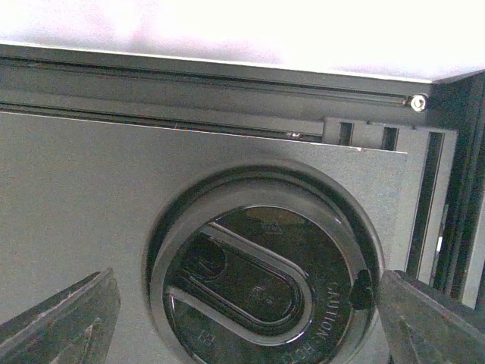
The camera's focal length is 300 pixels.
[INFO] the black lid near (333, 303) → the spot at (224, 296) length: 4 centimetres.
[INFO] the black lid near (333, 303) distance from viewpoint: 9 centimetres.
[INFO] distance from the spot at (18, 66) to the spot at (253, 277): 26 centimetres.
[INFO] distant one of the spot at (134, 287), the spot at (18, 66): The spot at (18, 66).
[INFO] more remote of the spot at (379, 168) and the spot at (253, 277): The spot at (379, 168).
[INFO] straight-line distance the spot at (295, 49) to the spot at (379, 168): 9 centimetres.
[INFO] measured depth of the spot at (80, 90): 23 centimetres.
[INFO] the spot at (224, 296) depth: 10 centimetres.
